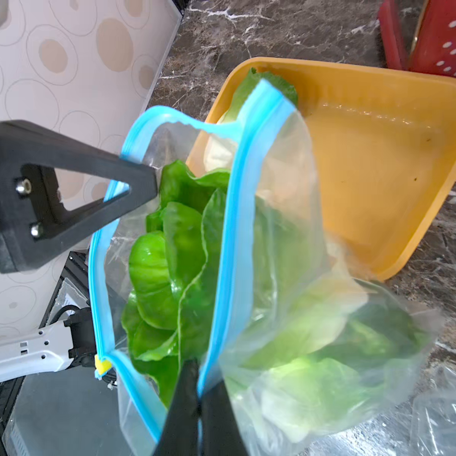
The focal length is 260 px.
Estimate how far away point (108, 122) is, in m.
0.692
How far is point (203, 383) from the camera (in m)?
0.077
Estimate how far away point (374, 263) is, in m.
0.346
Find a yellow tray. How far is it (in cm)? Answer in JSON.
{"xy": [395, 125], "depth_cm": 36.5}
